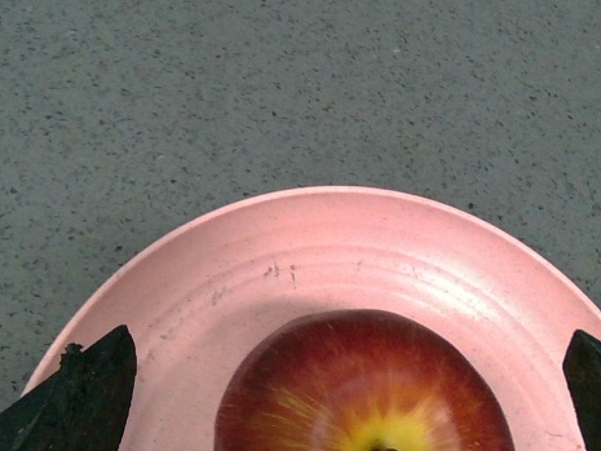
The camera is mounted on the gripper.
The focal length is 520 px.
The apple: how do the jaws need to move on all three axes to get there? right 0.2 inches, down 1.0 inches and forward 0.0 inches
